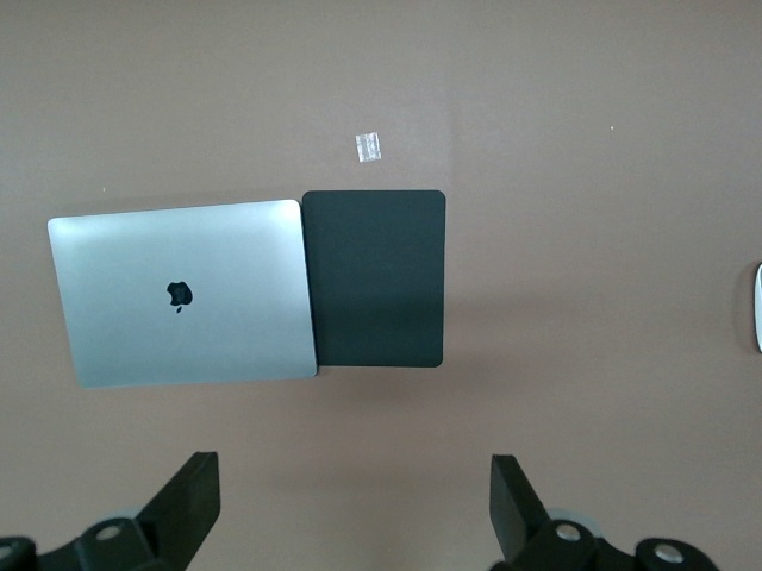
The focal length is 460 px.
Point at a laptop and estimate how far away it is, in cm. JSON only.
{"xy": [179, 294], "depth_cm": 53.6}
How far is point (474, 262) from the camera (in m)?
0.525
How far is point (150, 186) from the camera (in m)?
0.529
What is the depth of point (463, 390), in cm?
55.2
